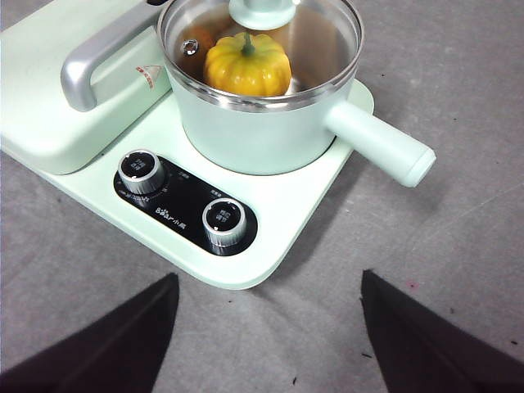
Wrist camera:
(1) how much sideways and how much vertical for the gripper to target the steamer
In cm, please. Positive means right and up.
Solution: (-1.1, 1.8)
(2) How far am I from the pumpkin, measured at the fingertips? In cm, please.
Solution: 24.7
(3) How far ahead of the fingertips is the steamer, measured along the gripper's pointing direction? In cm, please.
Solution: 16.8
